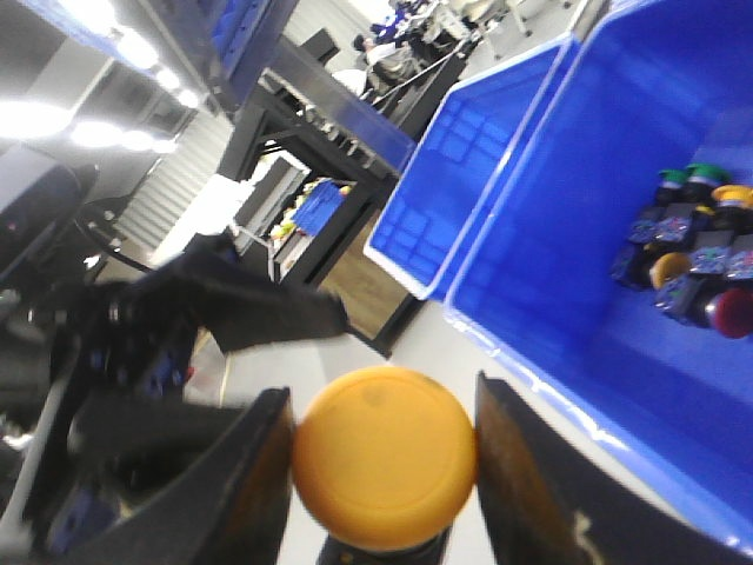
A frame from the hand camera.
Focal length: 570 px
In the picture, would the blue crate at (654, 97) be moved right or left to get to the blue box at (485, 120)? Left
Which horizontal direction does the blue crate at (654, 97) take toward the yellow button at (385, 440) in this image, right or left? Left
On the screen, to get to the blue box at (485, 120), which vertical direction does the yellow button need to take? Up
Toward the blue crate at (654, 97): does the yellow button go closer to the camera or farther from the camera? Farther
If the fingers spread to 7 centimetres, is the yellow button too wide for them? No
